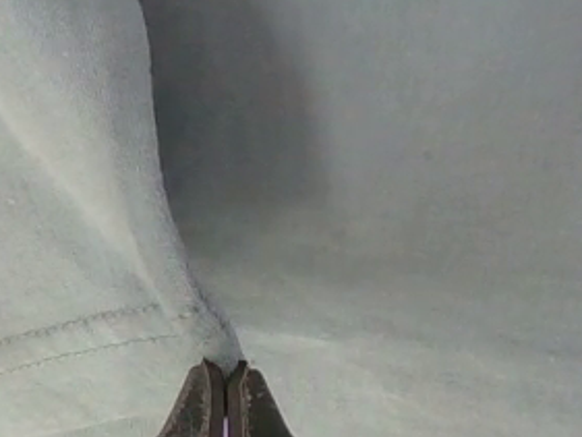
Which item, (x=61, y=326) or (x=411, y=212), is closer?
(x=411, y=212)

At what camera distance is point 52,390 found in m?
0.196

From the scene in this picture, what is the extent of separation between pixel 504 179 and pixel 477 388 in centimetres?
4.7

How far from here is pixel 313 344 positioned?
180 millimetres

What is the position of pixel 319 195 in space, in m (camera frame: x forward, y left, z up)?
(0.166, -0.006, 0.004)

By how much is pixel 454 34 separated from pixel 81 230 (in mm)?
88

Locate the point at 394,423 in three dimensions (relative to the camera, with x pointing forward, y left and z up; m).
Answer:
(0.182, -0.023, -0.046)

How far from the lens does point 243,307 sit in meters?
0.181

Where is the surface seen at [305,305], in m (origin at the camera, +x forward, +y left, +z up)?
(0.177, -0.003, -0.019)

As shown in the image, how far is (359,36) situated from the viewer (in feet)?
0.498

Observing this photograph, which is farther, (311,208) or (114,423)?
(114,423)

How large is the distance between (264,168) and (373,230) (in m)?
0.026

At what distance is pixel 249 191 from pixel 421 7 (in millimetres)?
50

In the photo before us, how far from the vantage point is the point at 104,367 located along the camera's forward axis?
0.187 m

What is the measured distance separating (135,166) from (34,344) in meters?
0.064

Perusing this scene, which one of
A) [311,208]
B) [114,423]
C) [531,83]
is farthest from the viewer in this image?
[114,423]

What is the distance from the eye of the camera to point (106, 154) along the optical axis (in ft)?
0.516

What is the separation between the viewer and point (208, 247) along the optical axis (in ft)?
0.583

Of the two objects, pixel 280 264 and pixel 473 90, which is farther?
pixel 280 264

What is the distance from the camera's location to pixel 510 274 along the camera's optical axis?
16.1cm

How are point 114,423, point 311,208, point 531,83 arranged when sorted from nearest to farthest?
point 531,83 < point 311,208 < point 114,423

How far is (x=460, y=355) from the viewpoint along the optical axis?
0.561 feet

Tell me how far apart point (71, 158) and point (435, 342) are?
85 mm
